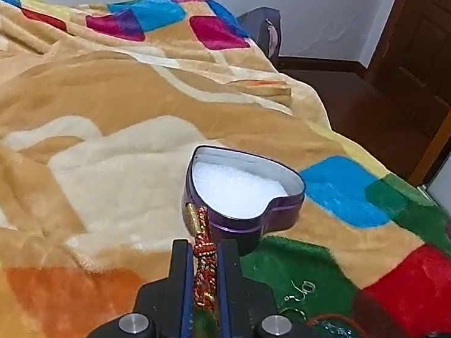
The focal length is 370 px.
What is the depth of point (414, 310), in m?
0.241
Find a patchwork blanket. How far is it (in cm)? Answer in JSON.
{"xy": [16, 143], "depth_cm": 31.0}
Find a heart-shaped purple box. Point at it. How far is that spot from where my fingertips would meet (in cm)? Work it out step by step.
Where the fingertips would meet: at (206, 255), depth ≈ 13.1 cm
Heart-shaped purple box: at (282, 212), depth ≈ 28.6 cm
Ahead = object depth - fingertip depth = 28.6 - 13.1 = 15.5 cm
Right of the fingertips ≈ 5.9 cm
Down from the fingertips ≈ 0.7 cm
Total distance = √(ahead² + right² + down²) = √(15.5² + 5.9² + 0.7²) = 16.6 cm
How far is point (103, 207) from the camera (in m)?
0.284
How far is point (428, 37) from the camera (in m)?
1.693
